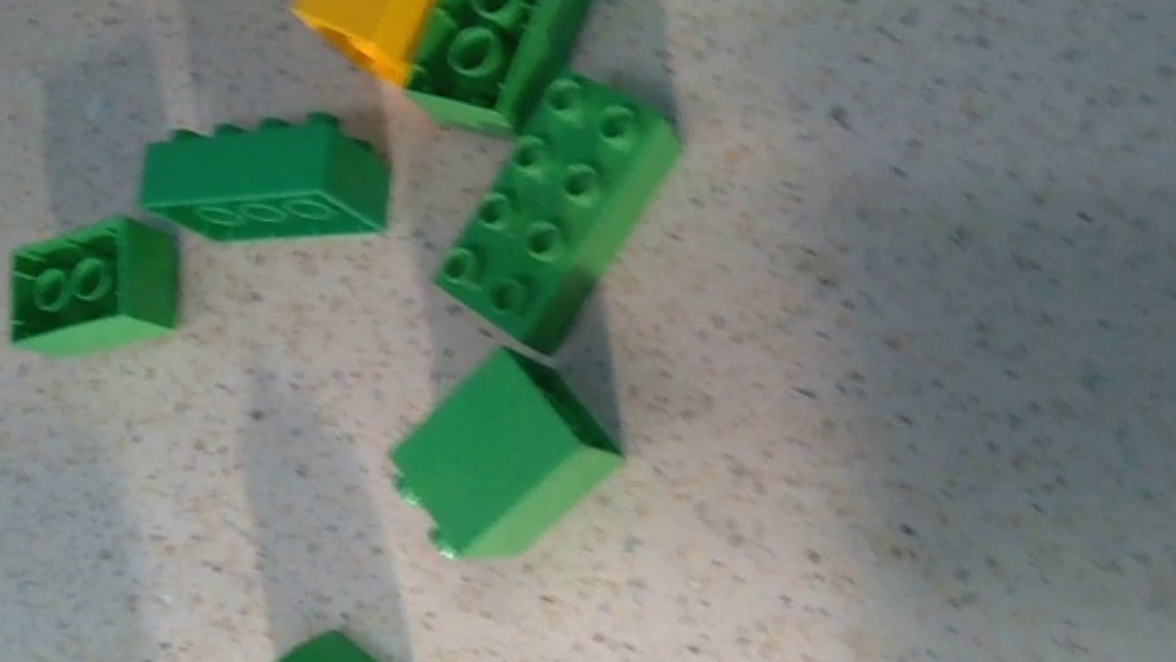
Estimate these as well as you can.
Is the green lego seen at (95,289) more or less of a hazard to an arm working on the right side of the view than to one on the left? less
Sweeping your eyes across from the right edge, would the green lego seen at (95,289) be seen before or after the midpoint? after
